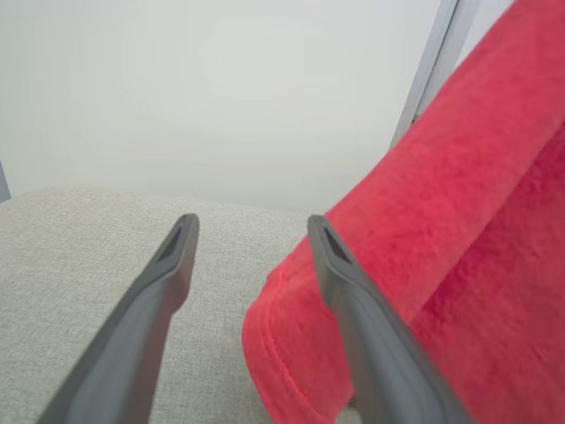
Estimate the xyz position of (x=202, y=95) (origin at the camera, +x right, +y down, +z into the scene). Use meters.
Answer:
(-0.178, -0.260, 0.620)

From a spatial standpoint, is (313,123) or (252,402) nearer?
(252,402)

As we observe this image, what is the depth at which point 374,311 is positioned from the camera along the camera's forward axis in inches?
2.71

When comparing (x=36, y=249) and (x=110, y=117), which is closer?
(x=36, y=249)

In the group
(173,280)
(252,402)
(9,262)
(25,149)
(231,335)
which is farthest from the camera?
(25,149)

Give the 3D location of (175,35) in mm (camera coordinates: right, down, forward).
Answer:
(-219, -363, 562)

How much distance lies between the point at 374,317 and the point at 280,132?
62.7 cm

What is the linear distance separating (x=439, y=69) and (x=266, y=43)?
35.7cm

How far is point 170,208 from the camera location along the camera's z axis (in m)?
0.39

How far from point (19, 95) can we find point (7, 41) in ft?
0.39

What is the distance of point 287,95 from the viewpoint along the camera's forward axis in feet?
2.03

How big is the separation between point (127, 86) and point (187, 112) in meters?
0.14

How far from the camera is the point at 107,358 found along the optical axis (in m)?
0.06

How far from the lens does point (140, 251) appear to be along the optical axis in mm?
290

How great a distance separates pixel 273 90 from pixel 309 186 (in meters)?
0.24

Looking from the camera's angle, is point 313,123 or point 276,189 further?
point 276,189

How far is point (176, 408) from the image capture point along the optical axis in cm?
17.4

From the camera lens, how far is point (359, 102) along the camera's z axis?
0.62 metres

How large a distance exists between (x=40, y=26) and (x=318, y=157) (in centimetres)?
67.5

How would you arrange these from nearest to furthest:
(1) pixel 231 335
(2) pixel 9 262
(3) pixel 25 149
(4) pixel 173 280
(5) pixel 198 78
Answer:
1. (4) pixel 173 280
2. (1) pixel 231 335
3. (2) pixel 9 262
4. (5) pixel 198 78
5. (3) pixel 25 149

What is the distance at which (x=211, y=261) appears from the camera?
0.29m

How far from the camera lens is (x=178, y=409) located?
0.568ft

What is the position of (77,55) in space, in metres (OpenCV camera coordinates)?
(-0.449, -0.344, 0.581)
